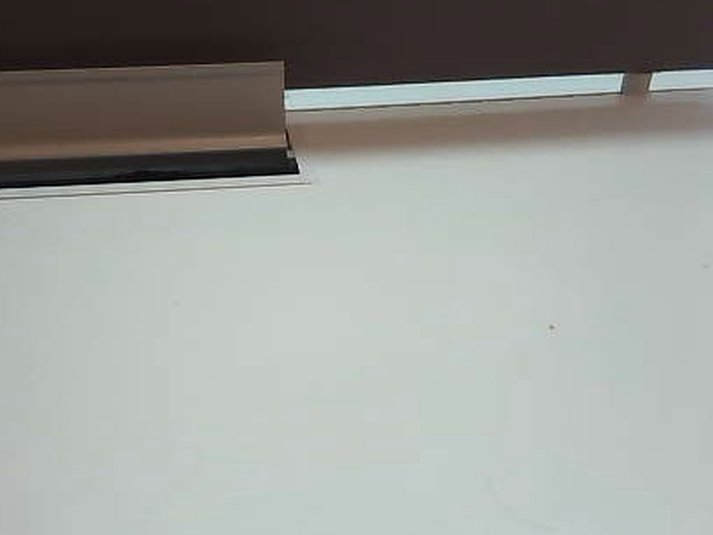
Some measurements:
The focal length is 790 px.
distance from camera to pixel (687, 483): 30.9 cm.
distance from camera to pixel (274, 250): 46.8 cm.
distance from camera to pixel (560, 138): 64.2 cm.
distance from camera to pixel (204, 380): 35.5 cm.
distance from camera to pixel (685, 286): 44.2 cm.
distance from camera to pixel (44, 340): 38.0 cm.
